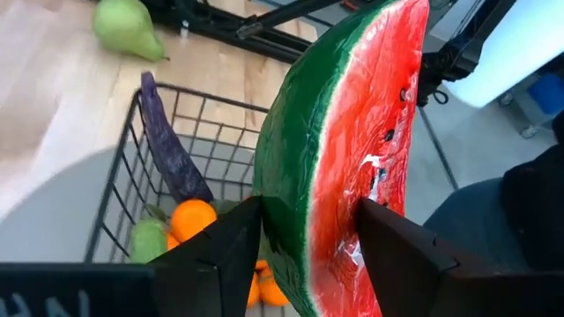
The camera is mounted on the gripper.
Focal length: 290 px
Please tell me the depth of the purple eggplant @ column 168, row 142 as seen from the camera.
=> About 11.2 inches.
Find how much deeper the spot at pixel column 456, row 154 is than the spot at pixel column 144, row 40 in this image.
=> The spot at pixel column 456, row 154 is 76.1 inches farther back.
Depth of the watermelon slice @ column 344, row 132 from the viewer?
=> Maybe 3.5 inches.
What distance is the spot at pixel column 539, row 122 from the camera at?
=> Roughly 117.8 inches from the viewpoint.
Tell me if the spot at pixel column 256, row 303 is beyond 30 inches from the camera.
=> no
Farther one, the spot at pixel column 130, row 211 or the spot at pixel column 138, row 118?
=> The spot at pixel column 138, row 118.
